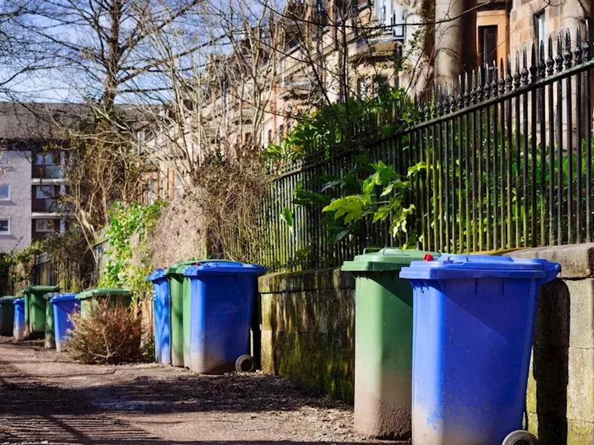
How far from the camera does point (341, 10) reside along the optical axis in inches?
651

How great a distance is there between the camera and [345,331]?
10843 millimetres

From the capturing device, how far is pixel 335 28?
15335mm

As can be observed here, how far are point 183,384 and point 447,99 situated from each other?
5.28 m

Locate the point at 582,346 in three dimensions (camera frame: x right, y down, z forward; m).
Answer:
(1.59, 0.69, 7.06)

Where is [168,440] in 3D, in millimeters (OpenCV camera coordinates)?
(-870, 1477, 8603)

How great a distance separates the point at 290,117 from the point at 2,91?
8998mm

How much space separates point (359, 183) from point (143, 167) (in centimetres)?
1749

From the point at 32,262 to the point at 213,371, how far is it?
3049cm

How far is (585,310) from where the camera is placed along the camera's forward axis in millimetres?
7021

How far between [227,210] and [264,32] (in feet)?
19.0

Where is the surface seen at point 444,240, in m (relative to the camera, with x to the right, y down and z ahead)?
(1.13, 0.13, 9.69)

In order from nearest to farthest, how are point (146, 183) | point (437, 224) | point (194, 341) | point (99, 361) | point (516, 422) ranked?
point (516, 422), point (437, 224), point (194, 341), point (99, 361), point (146, 183)

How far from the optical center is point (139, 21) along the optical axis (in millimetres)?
23583

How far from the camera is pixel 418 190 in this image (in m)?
10.1

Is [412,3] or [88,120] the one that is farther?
[88,120]

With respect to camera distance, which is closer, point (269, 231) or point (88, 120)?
point (269, 231)

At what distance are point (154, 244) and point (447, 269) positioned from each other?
14.1m

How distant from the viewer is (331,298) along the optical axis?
11351 millimetres

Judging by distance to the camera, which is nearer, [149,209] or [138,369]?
[138,369]

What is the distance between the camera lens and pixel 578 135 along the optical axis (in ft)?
24.7

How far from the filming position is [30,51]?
23.5 meters

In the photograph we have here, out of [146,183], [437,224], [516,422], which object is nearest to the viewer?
[516,422]
